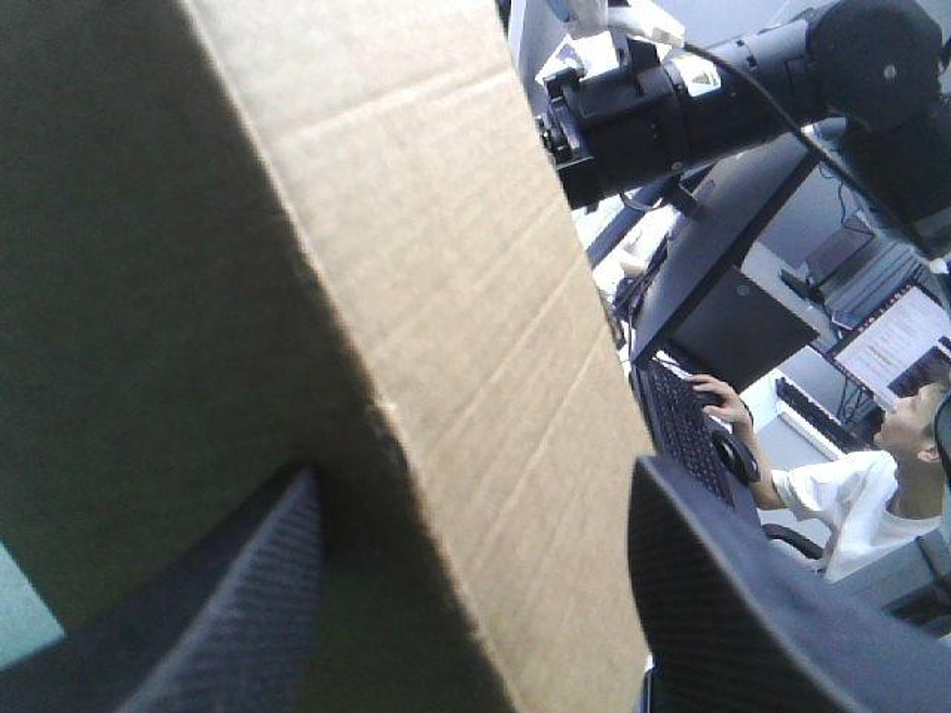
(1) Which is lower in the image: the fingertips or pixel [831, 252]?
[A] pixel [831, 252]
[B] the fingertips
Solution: [B]
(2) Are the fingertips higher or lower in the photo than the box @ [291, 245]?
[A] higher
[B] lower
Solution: [B]
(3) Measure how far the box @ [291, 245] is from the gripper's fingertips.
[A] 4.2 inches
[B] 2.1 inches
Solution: [B]
